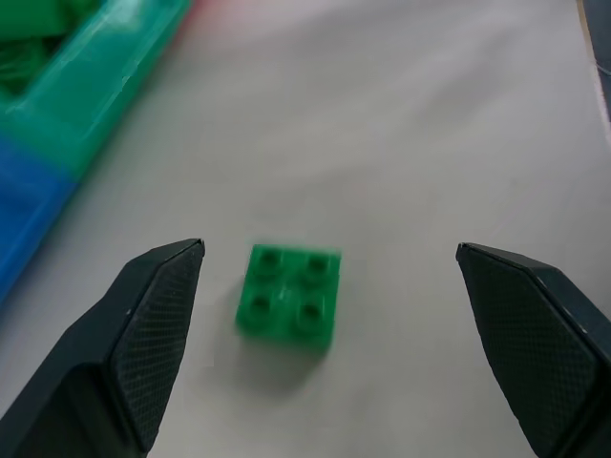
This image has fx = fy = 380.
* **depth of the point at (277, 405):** 12.7 cm.
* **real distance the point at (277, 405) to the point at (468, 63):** 20.1 cm.
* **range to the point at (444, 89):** 19.9 cm.
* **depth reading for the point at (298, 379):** 13.1 cm.
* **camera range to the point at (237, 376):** 13.1 cm.
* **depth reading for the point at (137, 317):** 6.4 cm.
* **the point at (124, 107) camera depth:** 18.1 cm.
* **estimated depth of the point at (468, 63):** 20.8 cm.
